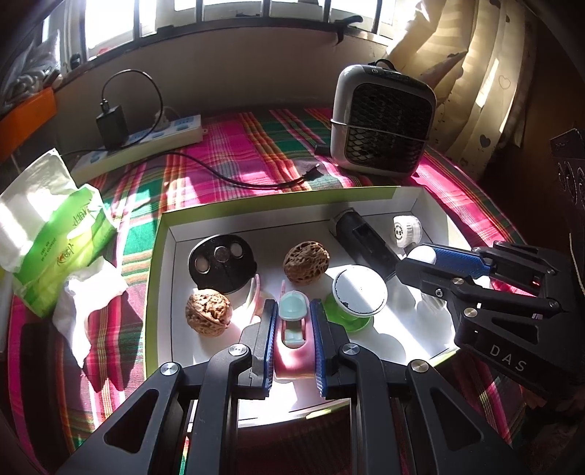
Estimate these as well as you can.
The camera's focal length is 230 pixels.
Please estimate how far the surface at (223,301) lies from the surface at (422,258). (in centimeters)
My estimate is 12.9 centimeters.
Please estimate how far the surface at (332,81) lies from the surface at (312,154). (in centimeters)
My estimate is 31.5 centimeters.
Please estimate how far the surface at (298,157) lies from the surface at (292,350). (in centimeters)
My estimate is 24.1 centimeters.
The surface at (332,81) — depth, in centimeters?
Depth: 42.4 centimeters.
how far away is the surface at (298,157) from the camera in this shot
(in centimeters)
27.1 centimeters from the camera.
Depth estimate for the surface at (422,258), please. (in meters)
I'd estimate 0.133 meters.
